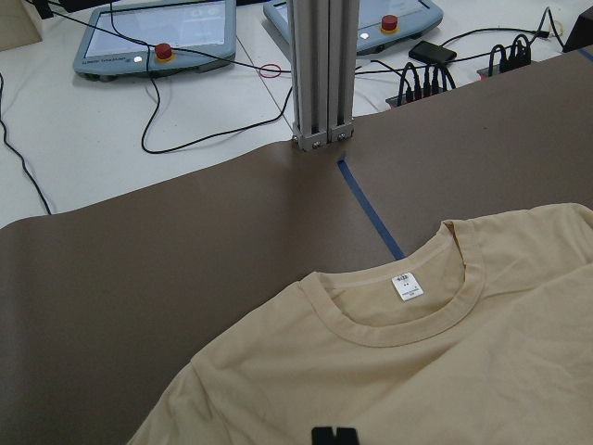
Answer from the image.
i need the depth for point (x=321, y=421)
Approx. 335 millimeters.
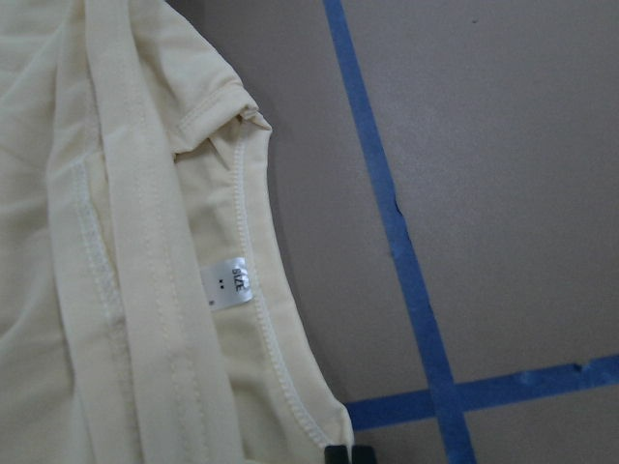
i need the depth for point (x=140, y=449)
Approx. 146 millimeters.
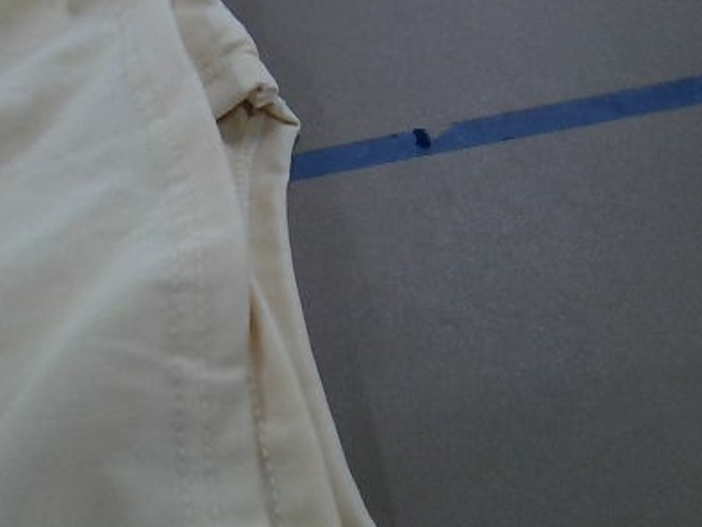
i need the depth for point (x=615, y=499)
Approx. 187 millimeters.
